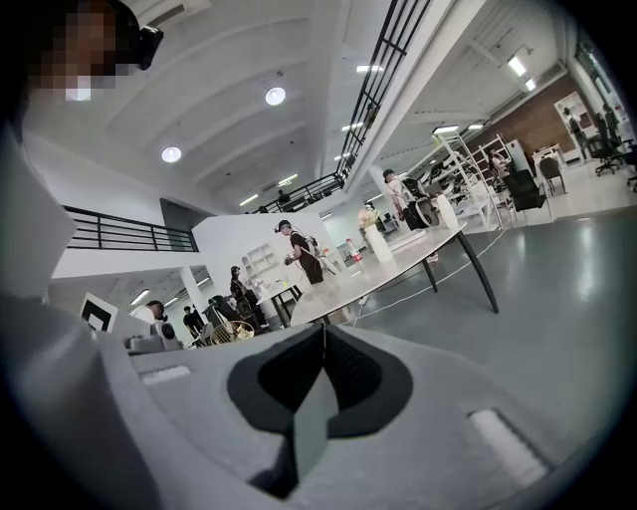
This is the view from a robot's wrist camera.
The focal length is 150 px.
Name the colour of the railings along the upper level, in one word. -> Black
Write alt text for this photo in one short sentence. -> A tilted fisheye view past a gripper shows people working at tables in a large, bright indoor space.
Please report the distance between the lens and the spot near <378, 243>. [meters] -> 0.86m
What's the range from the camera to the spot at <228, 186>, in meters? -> 6.51m
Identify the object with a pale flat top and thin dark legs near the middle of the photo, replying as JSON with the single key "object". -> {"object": "table"}
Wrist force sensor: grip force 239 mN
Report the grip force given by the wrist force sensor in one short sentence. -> The grip force reads 239 mN.
